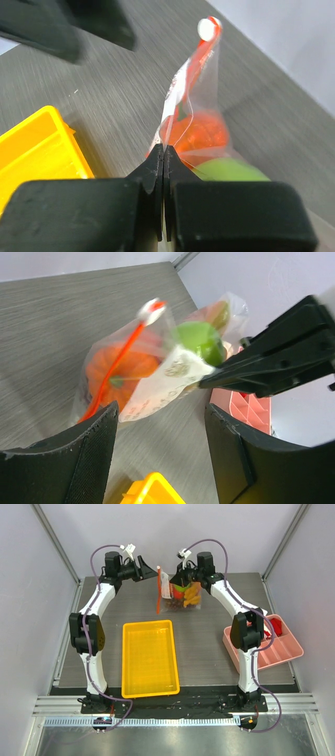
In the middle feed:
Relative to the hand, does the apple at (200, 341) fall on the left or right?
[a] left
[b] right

b

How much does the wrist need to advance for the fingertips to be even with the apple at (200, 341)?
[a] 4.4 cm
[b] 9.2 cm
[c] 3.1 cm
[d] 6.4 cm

b

